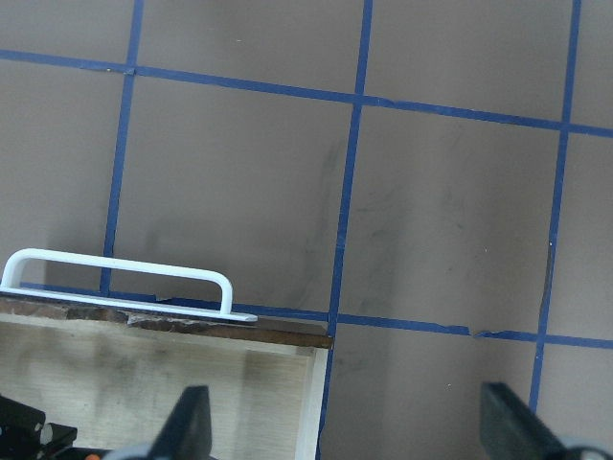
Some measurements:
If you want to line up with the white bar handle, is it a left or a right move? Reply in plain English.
Confirmed: left.

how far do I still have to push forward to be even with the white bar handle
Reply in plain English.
Looks like 168 mm.

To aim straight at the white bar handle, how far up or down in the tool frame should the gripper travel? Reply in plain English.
Move 15 mm up.

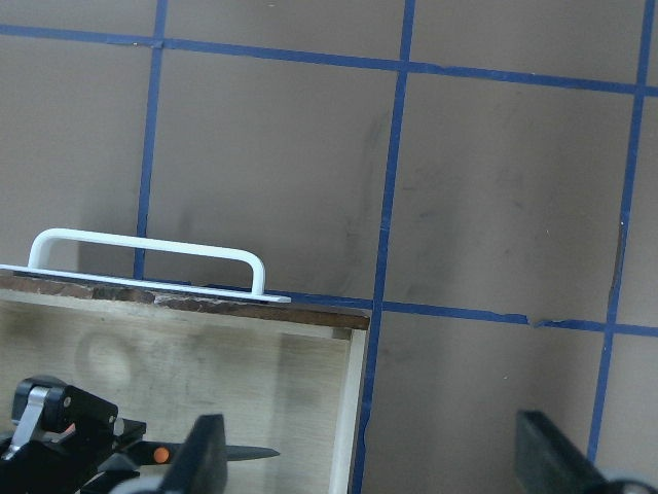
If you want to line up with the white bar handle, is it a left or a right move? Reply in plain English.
Confirmed: left.

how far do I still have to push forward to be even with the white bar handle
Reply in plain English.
Looks like 184 mm.

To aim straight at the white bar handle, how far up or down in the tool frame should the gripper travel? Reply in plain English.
Move 38 mm up.

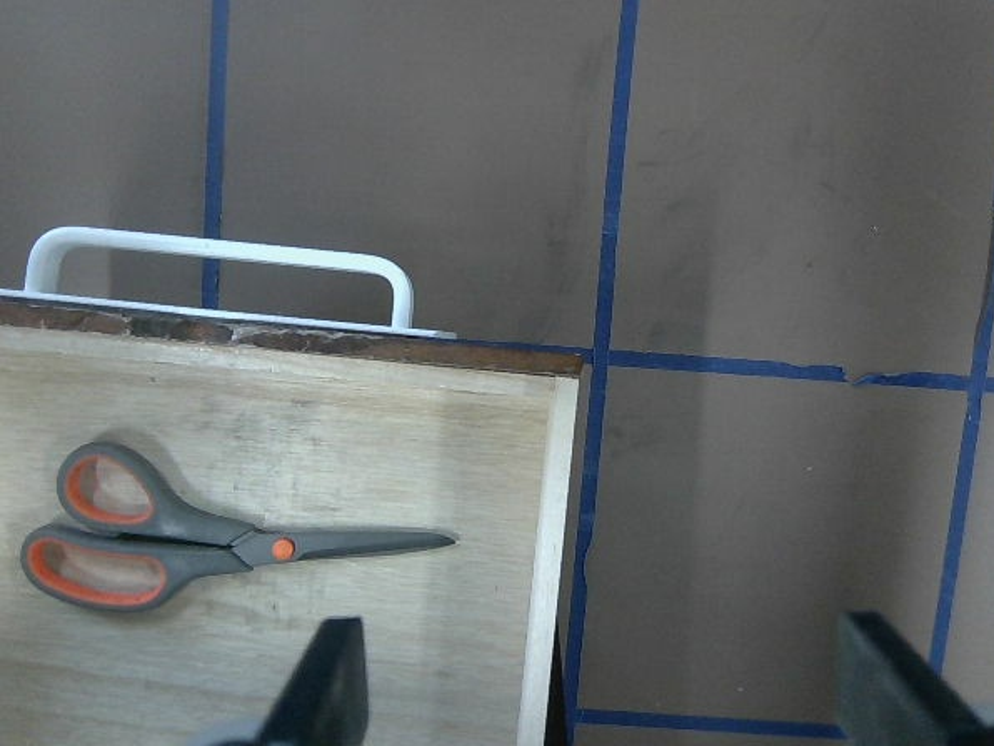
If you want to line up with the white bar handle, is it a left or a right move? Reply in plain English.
Confirmed: left.

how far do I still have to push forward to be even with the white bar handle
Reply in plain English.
Looks like 186 mm.

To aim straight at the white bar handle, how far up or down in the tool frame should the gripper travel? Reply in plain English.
Move 86 mm up.

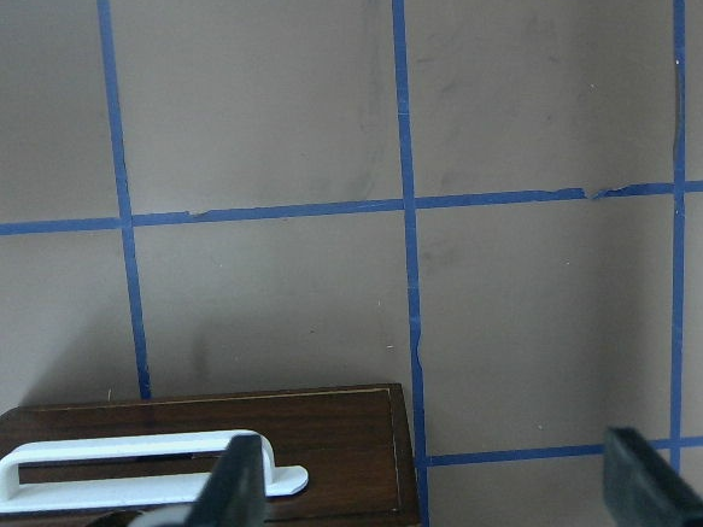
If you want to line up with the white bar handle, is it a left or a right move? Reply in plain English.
Confirmed: left.

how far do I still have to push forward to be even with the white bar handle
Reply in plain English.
Looks like 170 mm.

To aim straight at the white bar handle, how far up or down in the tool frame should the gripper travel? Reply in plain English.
Move 111 mm down.

